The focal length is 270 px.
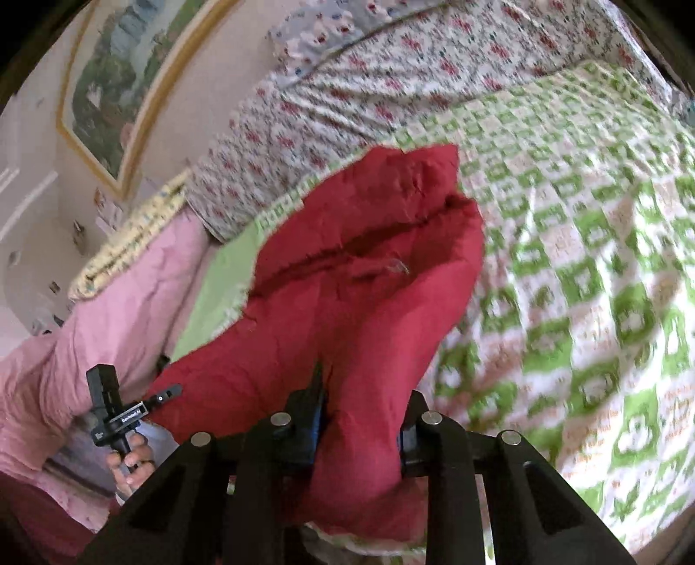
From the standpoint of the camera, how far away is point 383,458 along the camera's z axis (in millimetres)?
70

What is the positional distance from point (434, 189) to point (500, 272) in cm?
17.1

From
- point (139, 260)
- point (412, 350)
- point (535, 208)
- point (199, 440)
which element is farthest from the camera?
point (139, 260)

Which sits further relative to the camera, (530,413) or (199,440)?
(530,413)

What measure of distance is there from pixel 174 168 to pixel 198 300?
2.441 feet

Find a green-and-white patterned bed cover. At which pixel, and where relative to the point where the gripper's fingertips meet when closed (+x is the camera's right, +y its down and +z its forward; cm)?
(564, 283), offset (17.3, -4.8, 3.9)

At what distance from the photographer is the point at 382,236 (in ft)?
1.169

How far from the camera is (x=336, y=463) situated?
68 mm

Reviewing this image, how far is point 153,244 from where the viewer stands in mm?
748

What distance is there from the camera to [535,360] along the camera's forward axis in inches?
5.98

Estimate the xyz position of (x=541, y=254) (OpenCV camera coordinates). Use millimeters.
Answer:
(175, -39, 202)

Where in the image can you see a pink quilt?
[87, 347]

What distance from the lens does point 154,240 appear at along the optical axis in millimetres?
756

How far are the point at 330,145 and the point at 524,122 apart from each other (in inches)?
19.32

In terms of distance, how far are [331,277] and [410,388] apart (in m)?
0.312

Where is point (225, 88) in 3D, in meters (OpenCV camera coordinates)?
(-0.480, -0.792, 0.694)

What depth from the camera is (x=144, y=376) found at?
0.676m

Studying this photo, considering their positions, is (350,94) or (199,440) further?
(350,94)

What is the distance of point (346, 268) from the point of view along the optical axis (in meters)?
0.385
